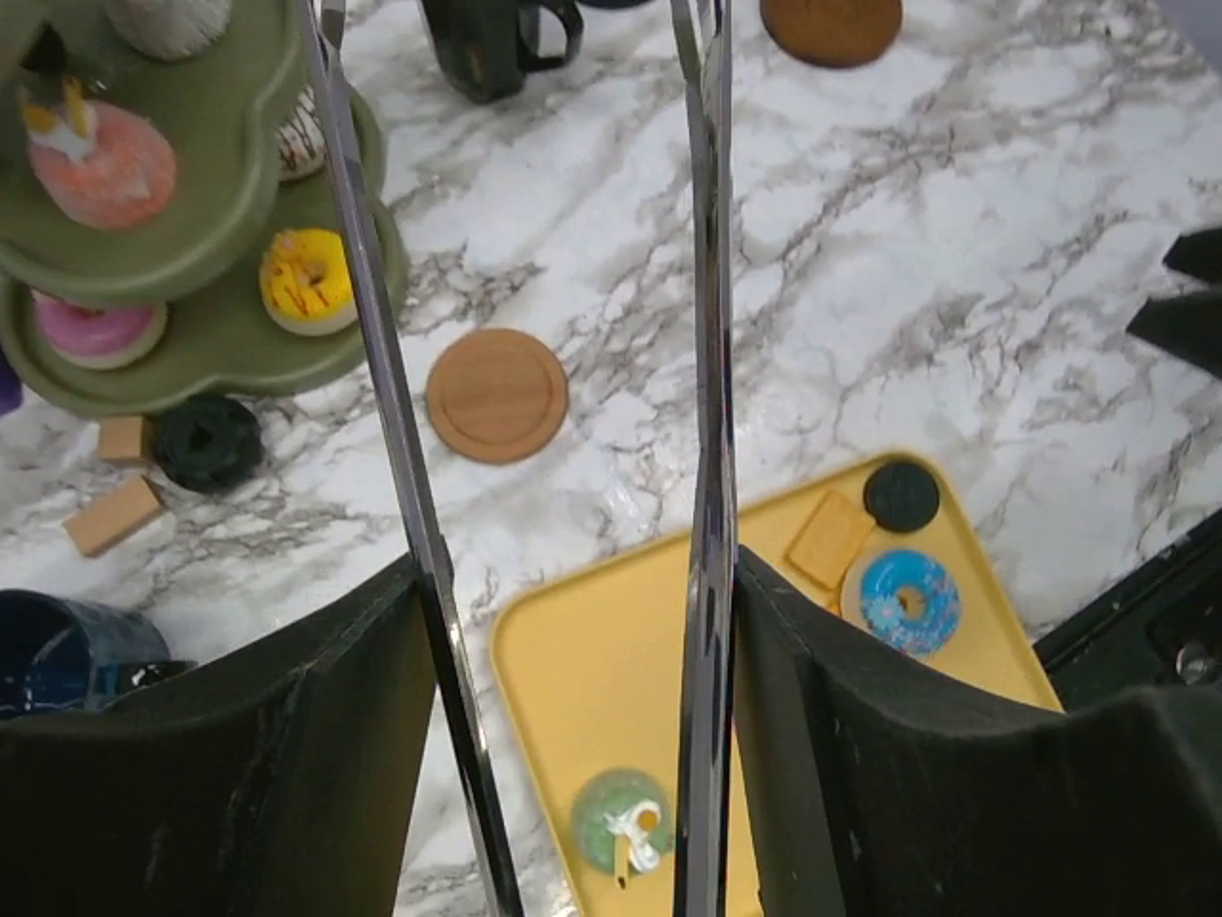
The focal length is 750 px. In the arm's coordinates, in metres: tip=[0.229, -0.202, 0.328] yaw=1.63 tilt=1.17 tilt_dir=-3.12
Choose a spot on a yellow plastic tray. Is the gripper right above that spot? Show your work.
Yellow plastic tray: pixel (587, 650)
Where the gripper would land: (564, 648)
Error right in the picture ~ 0.014 m
Error up in the picture ~ -0.001 m
Picture right, in the arm's axes = (cos(yaw), sin(yaw)) = (cos(1.63), sin(1.63)) = (-0.059, 0.998)
Picture up, in the arm's axes = (-sin(yaw), cos(yaw)) = (-0.998, -0.059)
Move = error right * picture right + error up * picture up = 0.014 * (-0.059, 0.998) + (-0.001) * (-0.998, -0.059) = (0.000, 0.014) m
Goal = tip + move = (0.229, -0.202) + (0.000, 0.014) = (0.229, -0.188) m
Distance to move = sqrt(0.000**2 + 0.014**2) = 0.014 m
Lined up (within 0.02 m)? 0.014 < 0.02, so yes
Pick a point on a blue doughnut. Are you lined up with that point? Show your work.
Blue doughnut: pixel (902, 568)
Where the gripper would land: (564, 648)
Error right in the picture ~ 0.199 m
Error up in the picture ~ 0.045 m
Picture right, in the arm's axes = (cos(yaw), sin(yaw)) = (cos(1.63), sin(1.63)) = (-0.059, 0.998)
Picture up, in the arm's axes = (-sin(yaw), cos(yaw)) = (-0.998, -0.059)
Move = error right * picture right + error up * picture up = 0.199 * (-0.059, 0.998) + 0.045 * (-0.998, -0.059) = (-0.057, 0.196) m
Goal = tip + move = (0.229, -0.202) + (-0.057, 0.196) = (0.172, -0.006) m
Distance to move = sqrt((-0.057)**2 + 0.196**2) = 0.204 m
Lined up (within 0.02 m)? 0.204 >= 0.02, so no
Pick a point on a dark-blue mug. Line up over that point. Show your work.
Dark-blue mug: pixel (69, 654)
Where the gripper would land: (564, 648)
Error right in the picture ~ -0.280 m
Error up in the picture ~ -0.005 m
Picture right, in the arm's axes = (cos(yaw), sin(yaw)) = (cos(1.63), sin(1.63)) = (-0.059, 0.998)
Picture up, in the arm's axes = (-sin(yaw), cos(yaw)) = (-0.998, -0.059)
Move = error right * picture right + error up * picture up = -0.280 * (-0.059, 0.998) + (-0.005) * (-0.998, -0.059) = (0.022, -0.279) m
Goal = tip + move = (0.229, -0.202) + (0.022, -0.279) = (0.251, -0.481) m
Distance to move = sqrt(0.022**2 + (-0.279)**2) = 0.280 m
Lined up to begin with (within 0.02 m)? 0.280 >= 0.02, so no
